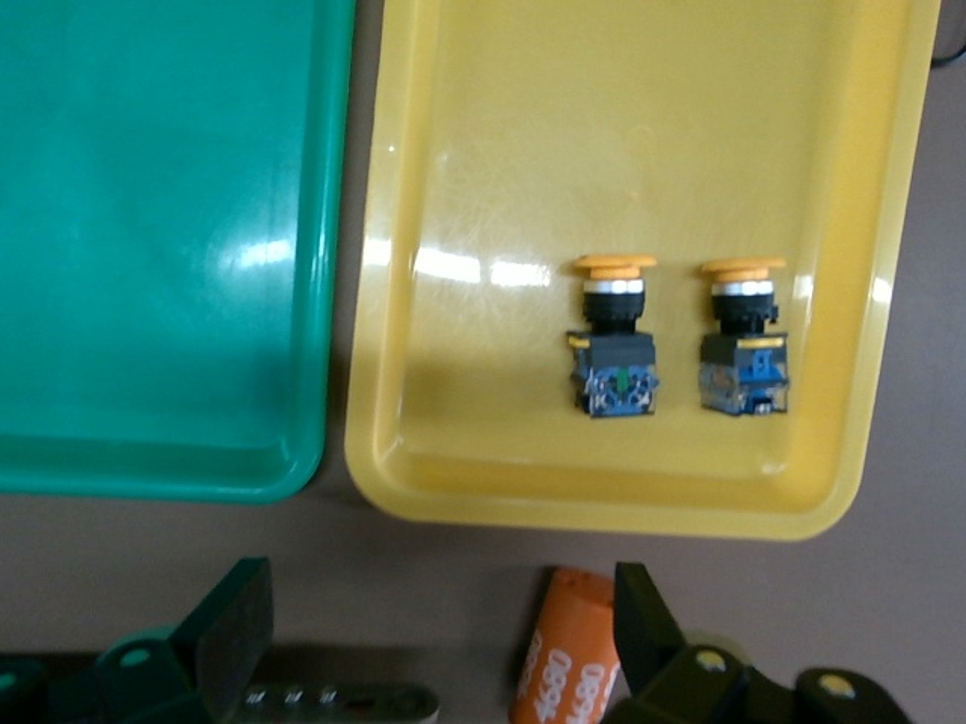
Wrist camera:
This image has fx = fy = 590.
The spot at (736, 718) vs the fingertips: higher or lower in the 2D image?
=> Lower.
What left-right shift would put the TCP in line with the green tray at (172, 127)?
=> 0.134 m left.
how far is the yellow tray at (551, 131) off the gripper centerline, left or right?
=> 0.045 m right.
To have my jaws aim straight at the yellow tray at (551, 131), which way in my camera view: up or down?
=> Up.
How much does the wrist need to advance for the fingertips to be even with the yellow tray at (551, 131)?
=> Around 0.148 m.
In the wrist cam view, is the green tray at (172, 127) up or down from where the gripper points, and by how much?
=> 0.157 m up.
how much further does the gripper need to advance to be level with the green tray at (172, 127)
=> Around 0.125 m.
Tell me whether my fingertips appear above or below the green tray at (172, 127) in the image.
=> Below.
